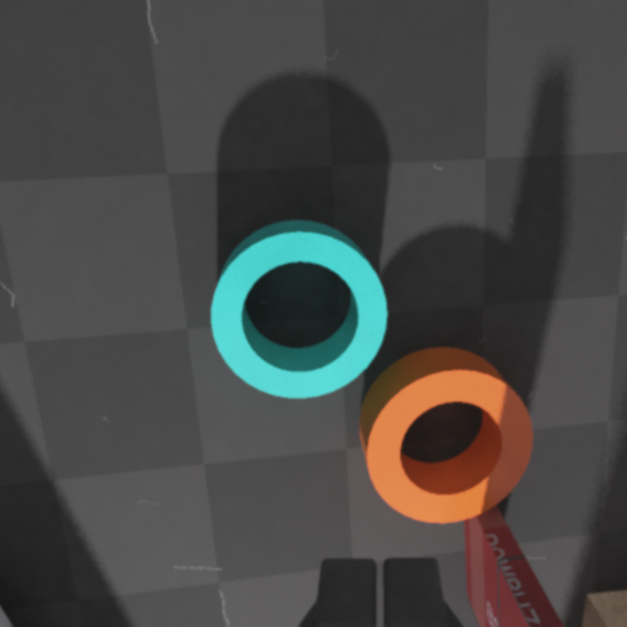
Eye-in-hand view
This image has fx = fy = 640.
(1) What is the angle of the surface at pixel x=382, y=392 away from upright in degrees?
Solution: 0
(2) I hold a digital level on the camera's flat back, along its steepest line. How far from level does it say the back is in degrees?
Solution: 18
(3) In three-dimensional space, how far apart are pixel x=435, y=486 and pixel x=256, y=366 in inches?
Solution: 2.8
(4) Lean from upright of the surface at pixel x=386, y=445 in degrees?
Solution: 90
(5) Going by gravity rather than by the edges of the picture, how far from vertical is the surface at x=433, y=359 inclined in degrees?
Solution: 0
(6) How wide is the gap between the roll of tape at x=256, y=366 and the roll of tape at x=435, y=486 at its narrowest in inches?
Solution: 0.5
